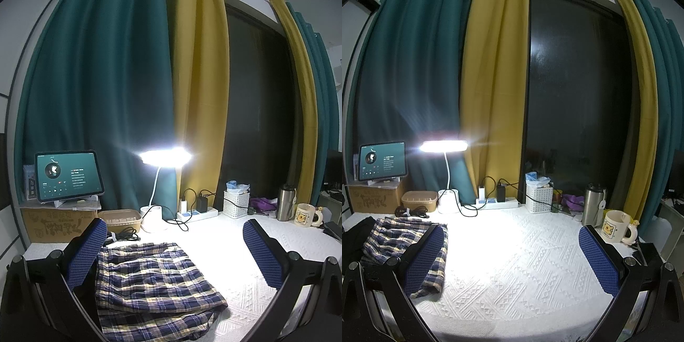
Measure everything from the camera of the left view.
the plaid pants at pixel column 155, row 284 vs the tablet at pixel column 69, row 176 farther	the tablet
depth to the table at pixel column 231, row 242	49 cm
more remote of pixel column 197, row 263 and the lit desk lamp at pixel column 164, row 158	the lit desk lamp at pixel column 164, row 158
